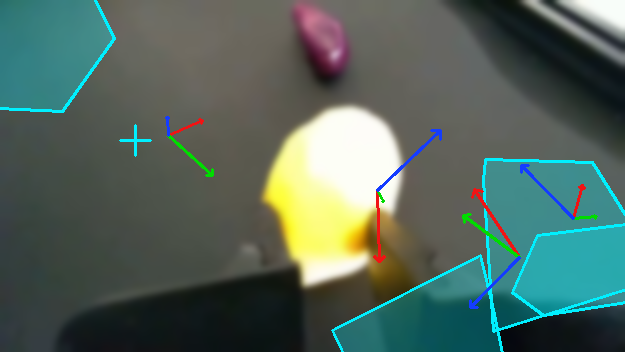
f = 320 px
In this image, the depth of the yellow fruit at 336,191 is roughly 10.1 cm.
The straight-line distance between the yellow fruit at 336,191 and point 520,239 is 8.9 cm.
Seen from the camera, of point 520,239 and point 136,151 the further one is point 136,151.
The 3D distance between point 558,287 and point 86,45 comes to 30.9 cm.
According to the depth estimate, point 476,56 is 18.0 cm from the camera.
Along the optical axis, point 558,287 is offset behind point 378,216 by 2.3 cm.
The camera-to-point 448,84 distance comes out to 17.3 cm.
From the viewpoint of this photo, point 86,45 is 22.3 cm away.
